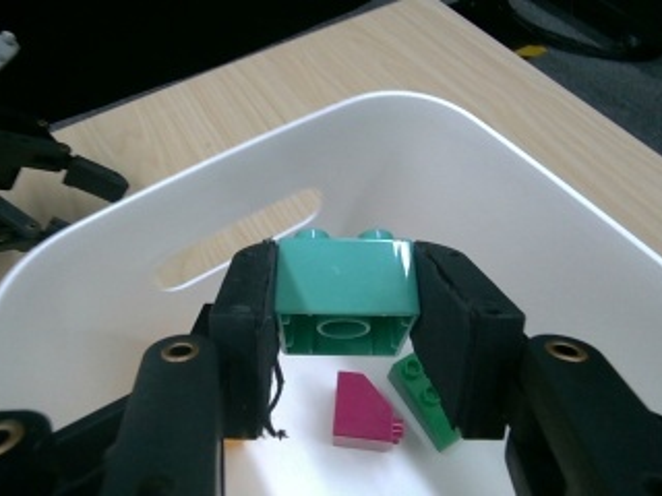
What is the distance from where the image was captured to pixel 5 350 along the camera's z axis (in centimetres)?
12.5

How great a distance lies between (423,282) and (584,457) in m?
0.048

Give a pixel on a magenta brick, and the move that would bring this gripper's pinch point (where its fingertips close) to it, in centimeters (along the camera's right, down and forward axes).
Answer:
[367,410], offset (1.5, 7.3, 10.8)

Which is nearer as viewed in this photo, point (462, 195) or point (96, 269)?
point (96, 269)

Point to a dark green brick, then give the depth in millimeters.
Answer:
(420, 397), 233 millimeters

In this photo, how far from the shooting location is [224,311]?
0.072 metres

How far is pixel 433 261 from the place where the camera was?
94 mm

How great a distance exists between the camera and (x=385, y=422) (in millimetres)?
217

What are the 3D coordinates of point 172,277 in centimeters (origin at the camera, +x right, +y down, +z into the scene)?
(-10.8, 2.0, 30.0)

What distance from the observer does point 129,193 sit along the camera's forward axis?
0.340 m

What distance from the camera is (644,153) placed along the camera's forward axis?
36.4 centimetres

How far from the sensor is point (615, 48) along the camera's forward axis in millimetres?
1394

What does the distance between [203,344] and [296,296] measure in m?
0.030

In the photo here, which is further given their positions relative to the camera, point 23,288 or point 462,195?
point 462,195

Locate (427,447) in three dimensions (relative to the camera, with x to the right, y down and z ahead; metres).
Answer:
(0.051, 0.106, 0.241)

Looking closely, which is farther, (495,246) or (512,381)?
(495,246)

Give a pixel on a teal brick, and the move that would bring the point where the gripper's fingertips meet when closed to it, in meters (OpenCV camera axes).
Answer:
(344, 292), offset (0.000, 0.003, -0.016)

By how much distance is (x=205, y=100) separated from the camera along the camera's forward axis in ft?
1.304

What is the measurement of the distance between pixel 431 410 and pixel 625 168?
0.259 meters

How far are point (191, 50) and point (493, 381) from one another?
0.725 meters
